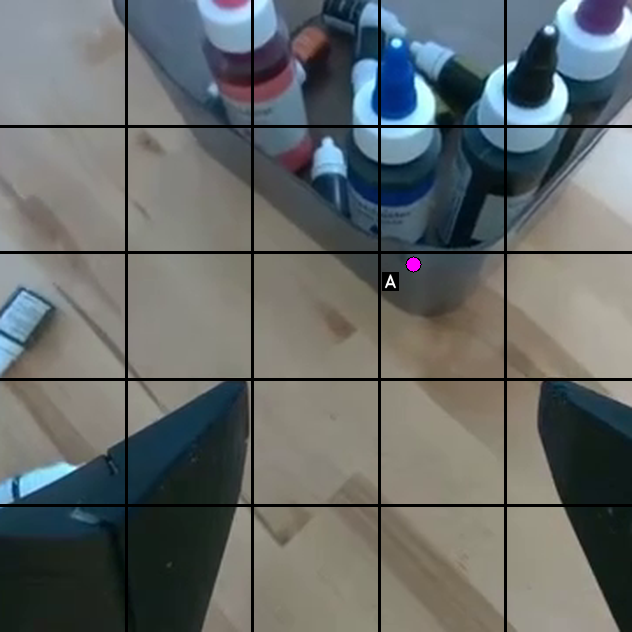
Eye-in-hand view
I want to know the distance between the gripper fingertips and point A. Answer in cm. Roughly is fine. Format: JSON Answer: {"answer_cm": 11}
